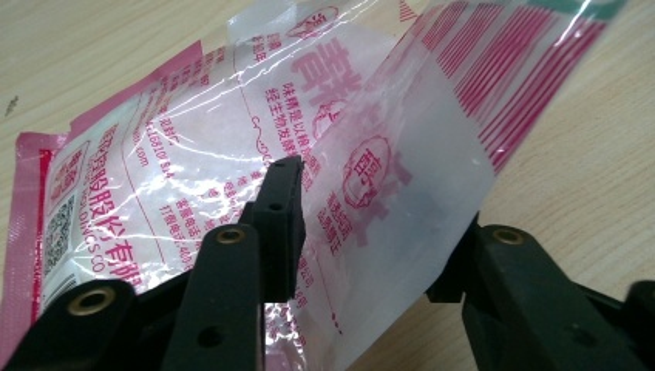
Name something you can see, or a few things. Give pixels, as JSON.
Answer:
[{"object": "pink-and-white plastic packet", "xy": [255, 146]}]

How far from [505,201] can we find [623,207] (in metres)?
0.035

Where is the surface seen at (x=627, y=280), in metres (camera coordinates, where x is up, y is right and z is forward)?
(-0.029, 0.090, 0.099)

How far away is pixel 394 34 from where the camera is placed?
16.4 centimetres

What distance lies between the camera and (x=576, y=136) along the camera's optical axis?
12.3cm

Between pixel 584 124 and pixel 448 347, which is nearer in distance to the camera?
pixel 448 347

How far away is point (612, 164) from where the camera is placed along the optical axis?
0.116 metres

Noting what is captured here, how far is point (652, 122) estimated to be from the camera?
120 mm

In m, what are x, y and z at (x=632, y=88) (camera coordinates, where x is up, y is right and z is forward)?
(0.037, 0.118, 0.128)

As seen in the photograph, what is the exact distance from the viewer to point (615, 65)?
0.134 metres

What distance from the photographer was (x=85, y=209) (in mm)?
104

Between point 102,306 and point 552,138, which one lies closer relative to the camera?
point 102,306

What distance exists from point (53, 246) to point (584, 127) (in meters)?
0.191

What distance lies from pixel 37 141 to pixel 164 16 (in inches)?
4.32

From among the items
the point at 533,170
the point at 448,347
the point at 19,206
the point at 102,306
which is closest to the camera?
the point at 102,306

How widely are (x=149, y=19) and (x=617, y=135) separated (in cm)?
25.7

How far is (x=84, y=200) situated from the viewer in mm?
105

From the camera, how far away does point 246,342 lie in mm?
43
